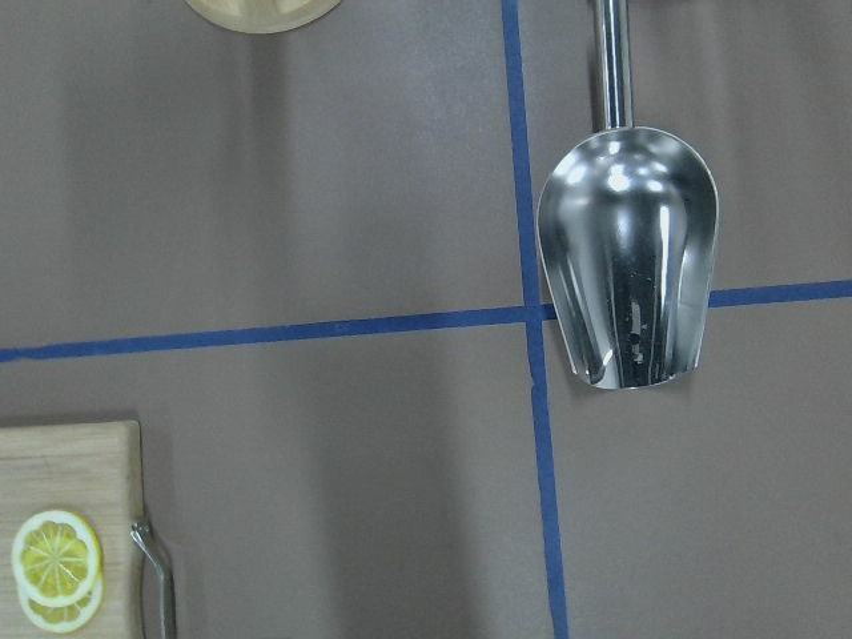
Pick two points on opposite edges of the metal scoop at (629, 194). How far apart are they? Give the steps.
True size ~ 9.3 cm
Edge pixels: (542, 194), (715, 194)
Size in pixels = 715 - 542 = 173 px
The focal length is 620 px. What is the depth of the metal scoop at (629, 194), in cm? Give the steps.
Depth = focal length * true size / size in pixels = 620 * 9.3 / 173 = 33.3 cm
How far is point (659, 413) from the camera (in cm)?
36.6
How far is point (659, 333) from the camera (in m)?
0.34
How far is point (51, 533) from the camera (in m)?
0.39
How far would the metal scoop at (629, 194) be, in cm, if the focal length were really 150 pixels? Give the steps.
Depth = focal length * true size / size in pixels = 150 * 9.3 / 173 = 8.1 cm
